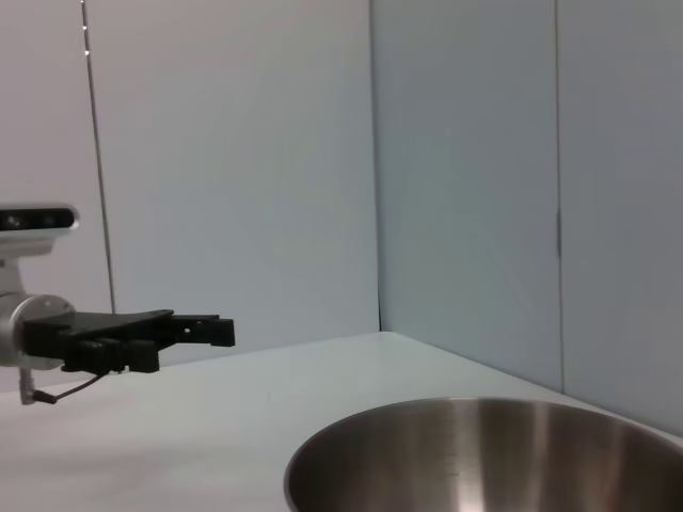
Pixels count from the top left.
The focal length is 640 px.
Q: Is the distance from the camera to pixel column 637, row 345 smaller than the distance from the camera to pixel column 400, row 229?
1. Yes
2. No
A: 1
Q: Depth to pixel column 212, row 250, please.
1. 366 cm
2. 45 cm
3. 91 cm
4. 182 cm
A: 3
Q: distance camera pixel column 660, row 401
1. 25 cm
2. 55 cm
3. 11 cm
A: 2
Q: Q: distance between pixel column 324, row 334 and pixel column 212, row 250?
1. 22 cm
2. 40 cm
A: 1
